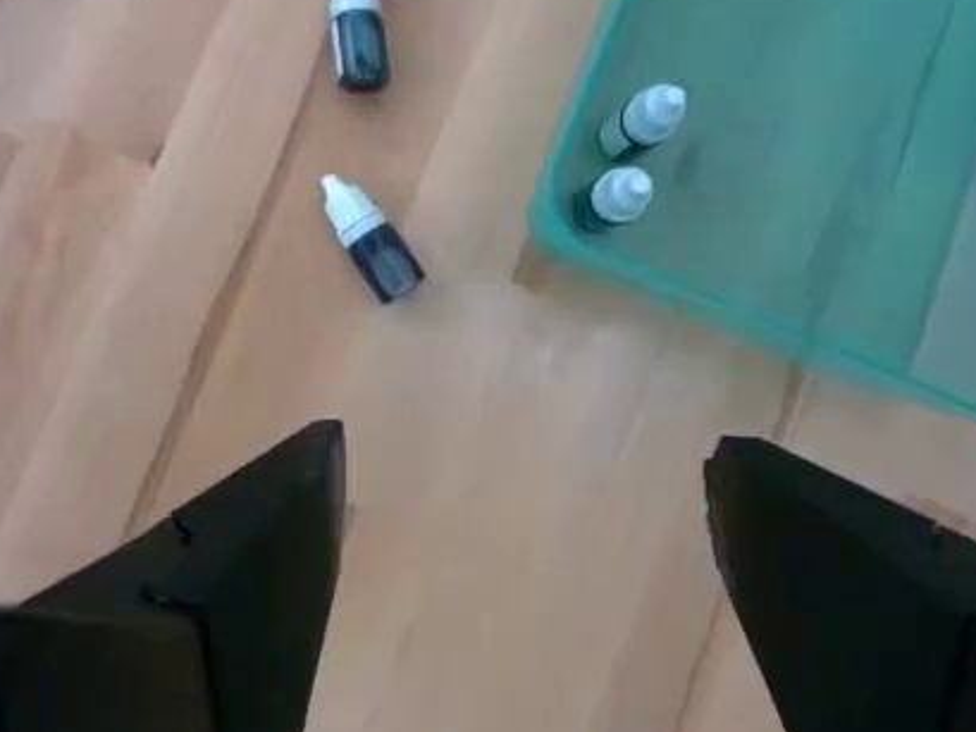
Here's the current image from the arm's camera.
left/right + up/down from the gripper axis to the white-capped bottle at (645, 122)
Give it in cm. Right 4.9 cm / up 3.1 cm.
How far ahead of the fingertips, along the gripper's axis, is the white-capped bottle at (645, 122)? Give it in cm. Roughly 16.9 cm.
